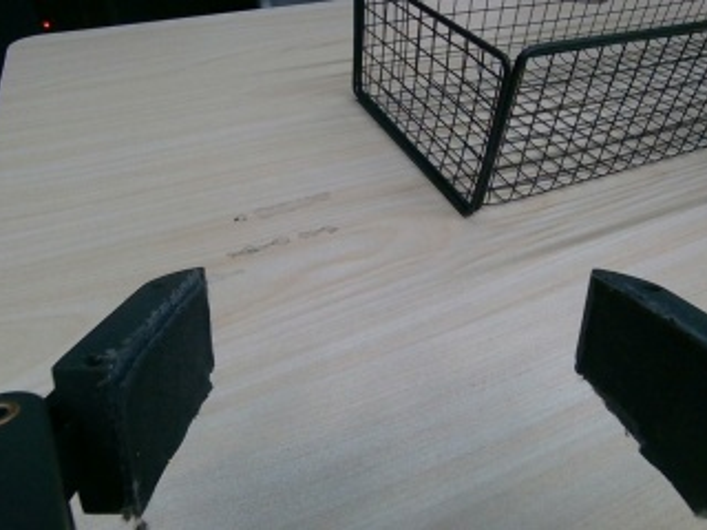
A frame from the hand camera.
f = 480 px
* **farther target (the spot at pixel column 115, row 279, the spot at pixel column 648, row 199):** The spot at pixel column 648, row 199
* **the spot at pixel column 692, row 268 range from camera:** 0.218 m
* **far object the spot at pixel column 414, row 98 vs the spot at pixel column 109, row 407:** The spot at pixel column 414, row 98
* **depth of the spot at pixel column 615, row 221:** 0.242 m
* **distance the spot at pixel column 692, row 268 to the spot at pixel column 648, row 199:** 0.052 m
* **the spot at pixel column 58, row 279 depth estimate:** 0.211 m
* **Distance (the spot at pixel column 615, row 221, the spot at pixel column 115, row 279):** 0.242 m
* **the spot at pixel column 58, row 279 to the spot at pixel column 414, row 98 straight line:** 0.222 m
